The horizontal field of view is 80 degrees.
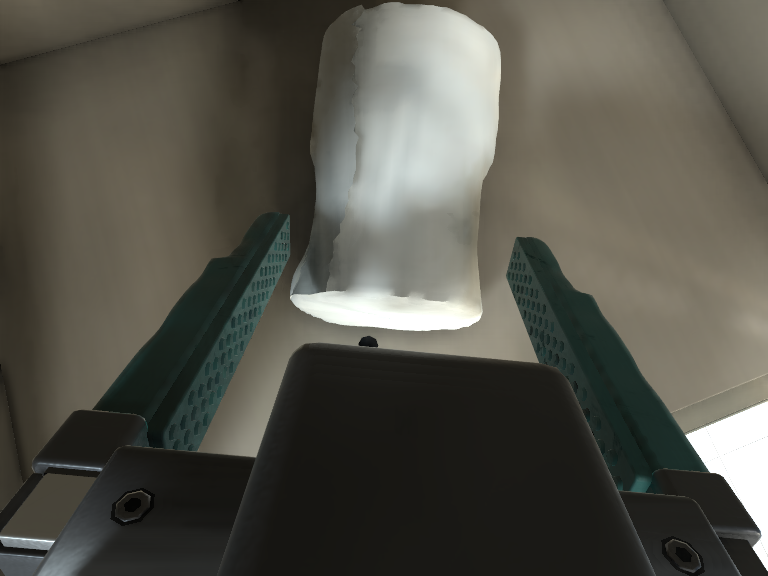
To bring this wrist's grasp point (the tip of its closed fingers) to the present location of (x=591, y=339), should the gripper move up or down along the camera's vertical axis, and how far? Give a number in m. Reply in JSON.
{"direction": "down", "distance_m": 0.028}

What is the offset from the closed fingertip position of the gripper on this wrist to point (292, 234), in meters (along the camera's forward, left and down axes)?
(0.065, 0.053, -0.012)

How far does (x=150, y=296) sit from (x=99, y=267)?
0.099 feet

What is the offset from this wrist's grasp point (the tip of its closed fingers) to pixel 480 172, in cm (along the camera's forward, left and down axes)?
(0.0, -2.9, -2.7)

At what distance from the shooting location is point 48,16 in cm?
23.3

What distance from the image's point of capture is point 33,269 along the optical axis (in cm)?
22.4

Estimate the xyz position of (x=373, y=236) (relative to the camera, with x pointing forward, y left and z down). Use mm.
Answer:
(154, 4, -17)

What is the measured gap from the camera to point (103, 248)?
228 mm

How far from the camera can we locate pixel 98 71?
0.249 metres

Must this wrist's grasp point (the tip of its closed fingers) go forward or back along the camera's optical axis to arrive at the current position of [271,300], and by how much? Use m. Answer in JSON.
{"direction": "forward", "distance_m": 0.057}

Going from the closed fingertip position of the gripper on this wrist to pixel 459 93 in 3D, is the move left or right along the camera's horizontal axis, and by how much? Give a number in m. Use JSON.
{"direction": "right", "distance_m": 0.021}

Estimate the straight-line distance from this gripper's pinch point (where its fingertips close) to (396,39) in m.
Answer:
0.077

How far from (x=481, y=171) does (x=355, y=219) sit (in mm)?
51

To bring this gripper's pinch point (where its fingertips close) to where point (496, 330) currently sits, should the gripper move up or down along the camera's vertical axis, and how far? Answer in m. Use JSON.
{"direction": "down", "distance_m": 0.037}

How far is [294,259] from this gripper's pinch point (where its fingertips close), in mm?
80

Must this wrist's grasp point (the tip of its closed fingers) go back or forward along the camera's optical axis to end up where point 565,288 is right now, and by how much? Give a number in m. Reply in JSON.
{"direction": "back", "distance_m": 0.036}

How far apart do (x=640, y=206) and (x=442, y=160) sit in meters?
0.143

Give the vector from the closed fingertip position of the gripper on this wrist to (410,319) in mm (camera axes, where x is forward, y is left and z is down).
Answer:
(22, -5, 29)

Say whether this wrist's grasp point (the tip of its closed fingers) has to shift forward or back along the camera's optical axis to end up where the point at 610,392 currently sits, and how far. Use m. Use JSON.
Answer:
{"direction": "back", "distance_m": 0.072}

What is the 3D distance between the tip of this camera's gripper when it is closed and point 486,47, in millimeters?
86
